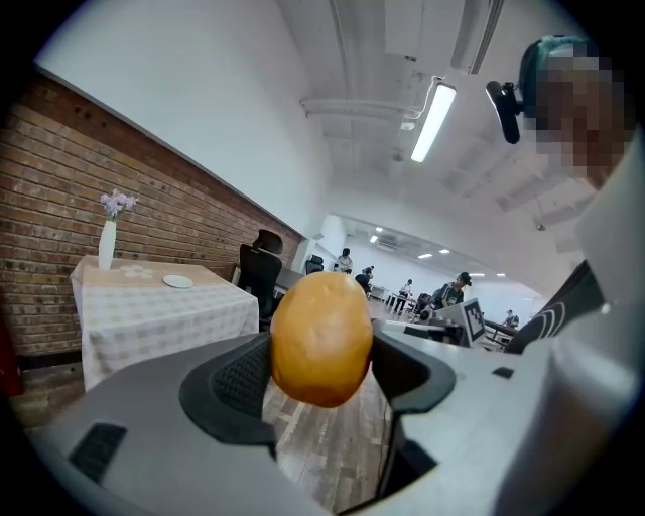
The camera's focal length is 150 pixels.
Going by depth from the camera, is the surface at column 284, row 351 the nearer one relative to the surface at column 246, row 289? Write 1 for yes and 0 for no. 1
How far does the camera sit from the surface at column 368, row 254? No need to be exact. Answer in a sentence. The distance between the lens and the surface at column 368, row 254 is 575 centimeters.
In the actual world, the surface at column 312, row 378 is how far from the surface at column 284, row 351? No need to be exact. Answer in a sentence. In the real scene, the surface at column 312, row 378 and the surface at column 284, row 351 are separated by 2 centimeters, point to point.
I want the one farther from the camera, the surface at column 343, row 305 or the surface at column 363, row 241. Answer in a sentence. Given the surface at column 343, row 305 and the surface at column 363, row 241, the farther one from the lens is the surface at column 363, row 241.
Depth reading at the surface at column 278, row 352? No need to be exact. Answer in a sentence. In camera coordinates, the surface at column 278, row 352 has a depth of 7 centimeters.
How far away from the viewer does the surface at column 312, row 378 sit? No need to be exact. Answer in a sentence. The surface at column 312, row 378 is at a depth of 7 centimeters.
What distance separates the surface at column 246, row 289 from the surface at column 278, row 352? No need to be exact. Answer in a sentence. The actual distance between the surface at column 246, row 289 and the surface at column 278, row 352 is close to 150 centimeters.
